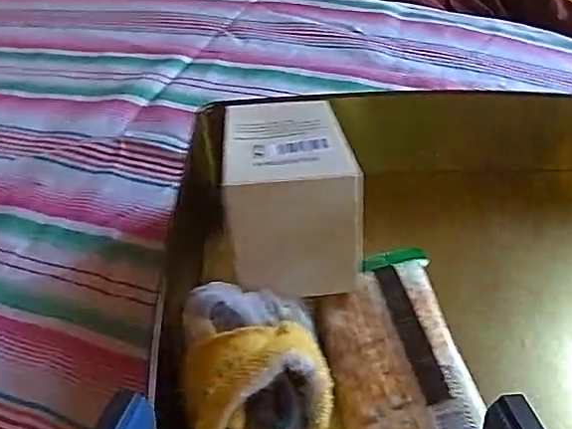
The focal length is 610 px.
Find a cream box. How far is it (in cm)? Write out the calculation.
Location: (291, 219)
Edges: (220, 199), (362, 199)
Apparent size = 362 - 220 = 142 px
True size ≈ 5.1 cm
Depth = focal length × true size / apparent size = 610 × 5.1 / 142 = 21.9 cm
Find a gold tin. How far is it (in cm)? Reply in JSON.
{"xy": [520, 129], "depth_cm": 31.6}
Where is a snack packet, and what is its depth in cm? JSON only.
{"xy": [401, 370], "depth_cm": 21.2}
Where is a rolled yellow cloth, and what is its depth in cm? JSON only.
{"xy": [262, 410], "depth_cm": 18.4}
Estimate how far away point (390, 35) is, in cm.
45.7
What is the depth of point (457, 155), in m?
0.326
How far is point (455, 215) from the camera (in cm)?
30.8
